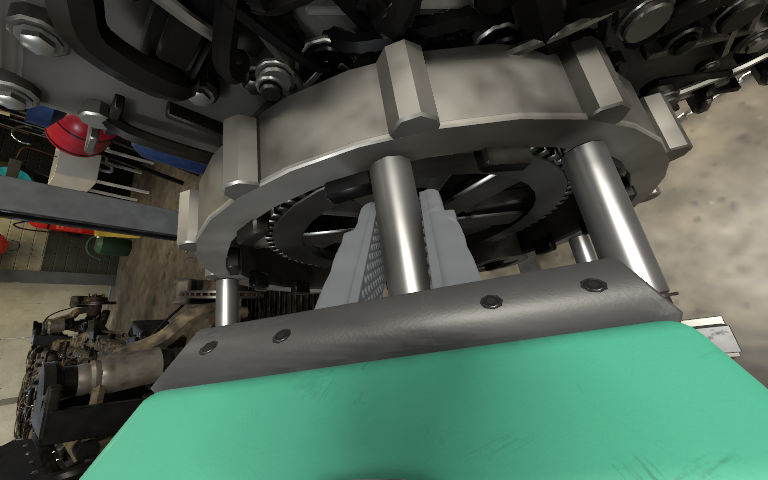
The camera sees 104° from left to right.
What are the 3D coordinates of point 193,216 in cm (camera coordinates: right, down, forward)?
(-14.8, -1.8, 23.6)

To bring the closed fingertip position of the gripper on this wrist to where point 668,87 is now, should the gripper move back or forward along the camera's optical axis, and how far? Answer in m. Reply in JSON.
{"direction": "forward", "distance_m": 0.063}

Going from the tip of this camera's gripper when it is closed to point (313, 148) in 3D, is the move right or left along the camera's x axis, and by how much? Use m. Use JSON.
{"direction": "left", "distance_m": 0.048}

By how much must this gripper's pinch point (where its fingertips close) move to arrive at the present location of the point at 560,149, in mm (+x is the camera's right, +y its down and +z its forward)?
(135, -59, 67)

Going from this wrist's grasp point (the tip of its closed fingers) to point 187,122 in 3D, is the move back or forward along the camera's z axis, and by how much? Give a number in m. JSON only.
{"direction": "forward", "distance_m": 0.023}

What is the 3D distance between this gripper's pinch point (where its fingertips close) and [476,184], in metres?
0.126

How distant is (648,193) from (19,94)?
46.8cm

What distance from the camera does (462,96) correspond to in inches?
5.93

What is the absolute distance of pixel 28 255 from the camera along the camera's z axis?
3708mm

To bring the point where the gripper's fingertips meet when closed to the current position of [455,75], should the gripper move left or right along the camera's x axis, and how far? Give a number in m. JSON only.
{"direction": "right", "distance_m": 0.025}

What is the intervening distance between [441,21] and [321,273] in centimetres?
40.4

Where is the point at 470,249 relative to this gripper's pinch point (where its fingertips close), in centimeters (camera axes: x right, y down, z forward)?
(12.8, 3.1, 30.7)

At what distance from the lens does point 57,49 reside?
151 mm

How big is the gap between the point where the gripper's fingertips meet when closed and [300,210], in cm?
11.5

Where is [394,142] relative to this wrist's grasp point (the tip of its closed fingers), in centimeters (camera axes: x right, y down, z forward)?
(-0.6, -3.3, -3.5)

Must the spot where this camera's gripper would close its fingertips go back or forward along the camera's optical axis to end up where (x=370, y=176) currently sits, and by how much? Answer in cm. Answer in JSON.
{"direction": "back", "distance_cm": 1.9}

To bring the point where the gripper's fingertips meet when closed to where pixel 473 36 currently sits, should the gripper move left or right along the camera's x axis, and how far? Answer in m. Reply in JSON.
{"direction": "right", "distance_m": 0.039}

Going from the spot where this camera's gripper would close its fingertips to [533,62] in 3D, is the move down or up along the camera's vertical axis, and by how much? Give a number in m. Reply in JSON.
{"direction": "up", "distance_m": 0.080}

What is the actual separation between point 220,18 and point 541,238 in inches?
17.46

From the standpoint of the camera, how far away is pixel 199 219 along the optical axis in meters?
0.227
